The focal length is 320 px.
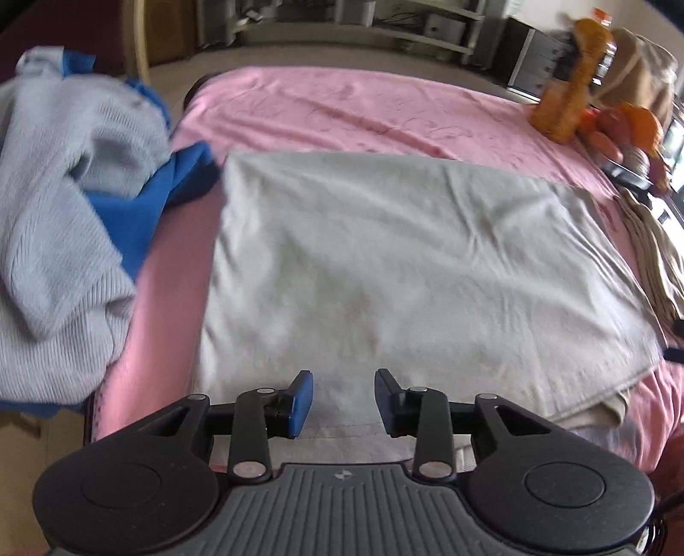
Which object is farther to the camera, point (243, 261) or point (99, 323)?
point (243, 261)

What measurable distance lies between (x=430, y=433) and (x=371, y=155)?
0.275m

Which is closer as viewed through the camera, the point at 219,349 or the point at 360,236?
the point at 219,349

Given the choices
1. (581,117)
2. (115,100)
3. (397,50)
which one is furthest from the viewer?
(397,50)

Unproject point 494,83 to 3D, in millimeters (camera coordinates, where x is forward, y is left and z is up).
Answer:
(1726, -1087, 1571)

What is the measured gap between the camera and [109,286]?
0.468 feet

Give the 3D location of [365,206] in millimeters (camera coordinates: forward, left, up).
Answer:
(248, -16, 74)

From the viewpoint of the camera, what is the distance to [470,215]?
0.262m

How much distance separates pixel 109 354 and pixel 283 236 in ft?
0.465

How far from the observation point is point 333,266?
212 mm

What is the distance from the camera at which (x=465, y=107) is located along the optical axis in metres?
0.421

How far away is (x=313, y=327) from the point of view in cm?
18.7

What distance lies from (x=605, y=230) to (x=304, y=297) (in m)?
0.383

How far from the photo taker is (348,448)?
0.502ft

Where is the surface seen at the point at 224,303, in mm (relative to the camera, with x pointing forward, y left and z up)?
(180, 73, -3)

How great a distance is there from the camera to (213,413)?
0.087 m

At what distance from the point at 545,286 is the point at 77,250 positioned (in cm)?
33.7

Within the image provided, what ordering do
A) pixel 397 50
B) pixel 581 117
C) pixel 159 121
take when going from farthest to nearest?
pixel 397 50
pixel 581 117
pixel 159 121

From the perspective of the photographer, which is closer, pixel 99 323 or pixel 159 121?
pixel 99 323

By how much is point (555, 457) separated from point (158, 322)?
0.210m

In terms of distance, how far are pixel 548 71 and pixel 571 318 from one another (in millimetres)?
2476

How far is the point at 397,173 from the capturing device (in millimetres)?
279

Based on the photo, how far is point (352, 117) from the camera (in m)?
0.333
